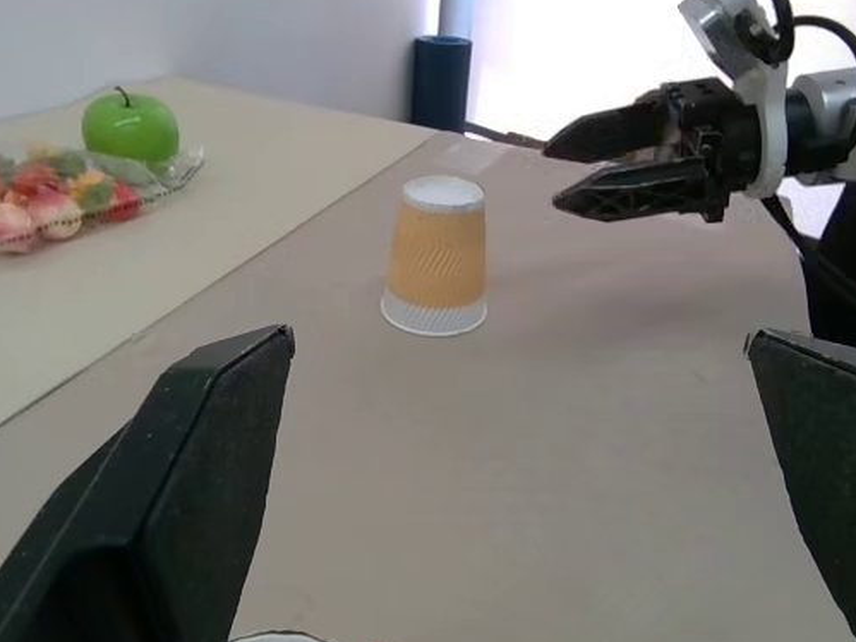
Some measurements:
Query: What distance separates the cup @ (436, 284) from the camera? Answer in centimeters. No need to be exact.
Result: 43 centimeters
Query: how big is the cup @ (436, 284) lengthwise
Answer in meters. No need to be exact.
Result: 0.10 meters
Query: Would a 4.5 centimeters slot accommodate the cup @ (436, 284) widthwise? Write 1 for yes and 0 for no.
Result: 0
